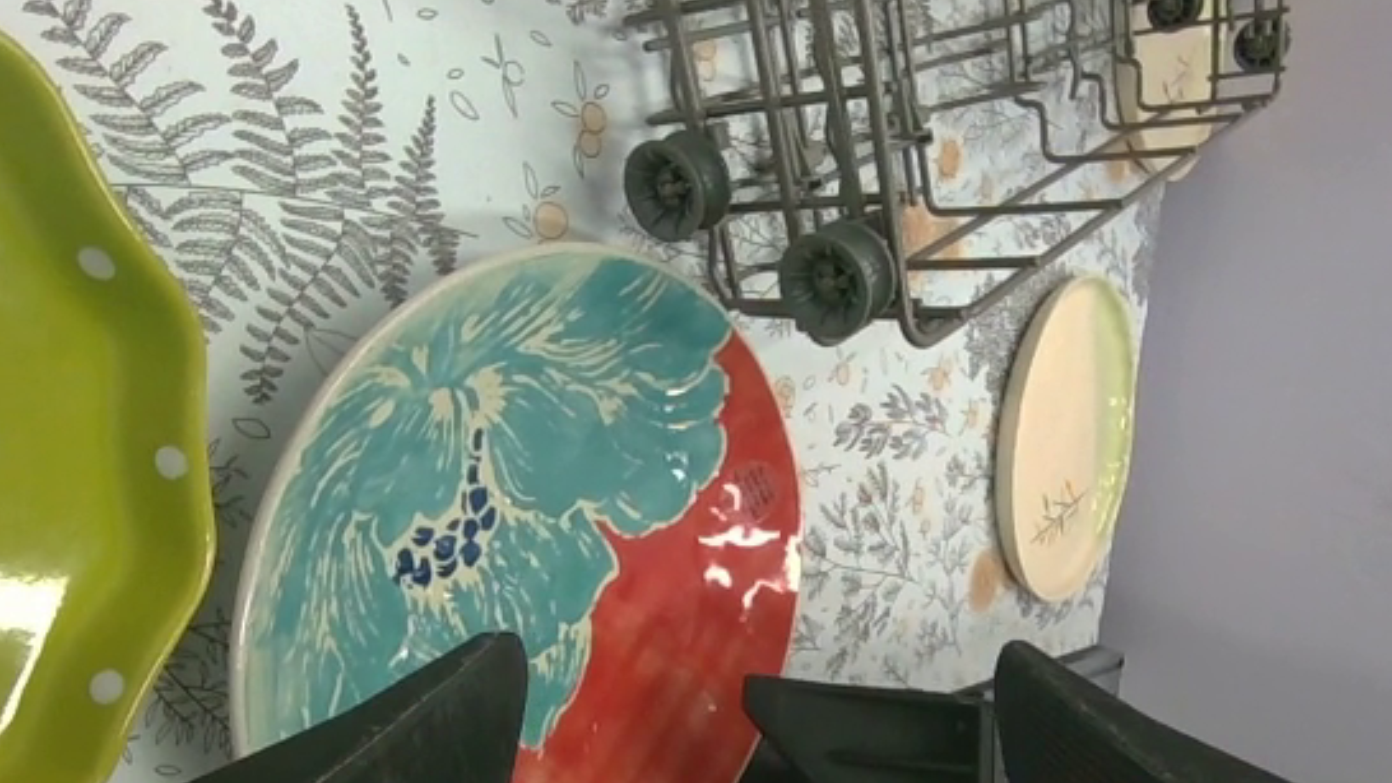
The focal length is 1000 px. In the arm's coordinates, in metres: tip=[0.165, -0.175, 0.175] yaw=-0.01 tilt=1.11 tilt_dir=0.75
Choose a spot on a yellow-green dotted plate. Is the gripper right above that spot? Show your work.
Yellow-green dotted plate: pixel (85, 465)
Where the gripper would land: (278, 548)
Offset right in the picture ≈ -0.030 m
Offset up in the picture ≈ 0.021 m
Picture right, in the arm's axes = (cos(yaw), sin(yaw)) = (cos(-0.01), sin(-0.01)) = (1.000, -0.010)
Picture up, in the arm's axes = (-sin(yaw), cos(yaw)) = (0.010, 1.000)
Move = offset right · picture right + offset up · picture up = -0.030 · (1.000, -0.010) + 0.021 · (0.010, 1.000) = (-0.030, 0.021) m
New position = tip + move = (0.165, -0.175) + (-0.030, 0.021) = (0.135, -0.154) m
Length of the move = √((-0.030)² + 0.021²) = 0.037 m
Lined up (within 0.02 m)? 0.037 ≥ 0.02, so no
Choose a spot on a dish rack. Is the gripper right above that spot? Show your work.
Dish rack: pixel (901, 47)
Where the gripper would land: (278, 548)
Offset right in the picture ≈ 0.295 m
Offset up in the picture ≈ 0.166 m
Picture right, in the arm's axes = (cos(yaw), sin(yaw)) = (cos(-0.01), sin(-0.01)) = (1.000, -0.010)
Picture up, in the arm's axes = (-sin(yaw), cos(yaw)) = (0.010, 1.000)
Move = offset right · picture right + offset up · picture up = 0.295 · (1.000, -0.010) + 0.166 · (0.010, 1.000) = (0.297, 0.163) m
New position = tip + move = (0.165, -0.175) + (0.297, 0.163) = (0.462, -0.012) m
Length of the move = √(0.297² + 0.163²) = 0.339 m
Lined up (within 0.02 m)? 0.339 ≥ 0.02, so no
